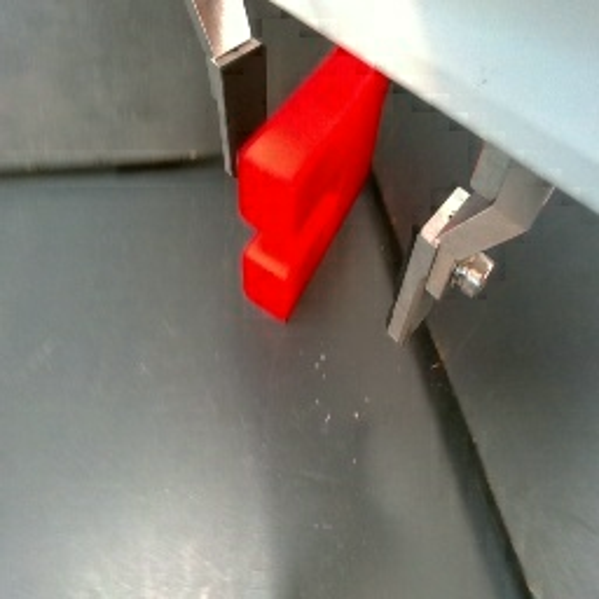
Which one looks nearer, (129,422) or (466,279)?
(466,279)

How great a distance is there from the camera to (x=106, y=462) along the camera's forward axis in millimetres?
142

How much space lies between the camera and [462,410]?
0.15 meters

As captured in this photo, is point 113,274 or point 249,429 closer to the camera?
point 249,429

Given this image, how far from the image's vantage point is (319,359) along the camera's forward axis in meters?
0.17

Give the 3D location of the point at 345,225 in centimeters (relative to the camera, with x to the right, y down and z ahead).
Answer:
(3.0, -3.3, 21.2)

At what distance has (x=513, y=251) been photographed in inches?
6.08

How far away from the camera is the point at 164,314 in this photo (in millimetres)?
175

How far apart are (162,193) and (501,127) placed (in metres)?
0.19

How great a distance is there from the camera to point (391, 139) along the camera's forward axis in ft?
0.71

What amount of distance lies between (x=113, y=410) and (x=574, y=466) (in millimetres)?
173

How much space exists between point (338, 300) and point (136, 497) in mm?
111

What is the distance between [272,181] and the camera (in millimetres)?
132

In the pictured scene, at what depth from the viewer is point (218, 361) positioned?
0.545 feet

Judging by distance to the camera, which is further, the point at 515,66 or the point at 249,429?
the point at 249,429

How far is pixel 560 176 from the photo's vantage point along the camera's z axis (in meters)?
0.06

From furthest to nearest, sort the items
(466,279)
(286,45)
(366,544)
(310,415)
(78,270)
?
(286,45)
(78,270)
(310,415)
(366,544)
(466,279)

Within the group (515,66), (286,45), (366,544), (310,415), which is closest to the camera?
(515,66)

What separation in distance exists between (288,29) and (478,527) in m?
0.21

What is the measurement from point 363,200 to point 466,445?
11.9 cm

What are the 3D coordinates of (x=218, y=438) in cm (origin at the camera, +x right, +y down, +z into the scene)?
(-3.0, 4.2, 15.0)

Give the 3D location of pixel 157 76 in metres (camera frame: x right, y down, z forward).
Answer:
(-0.077, -0.097, 0.207)

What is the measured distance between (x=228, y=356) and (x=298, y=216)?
0.06 m
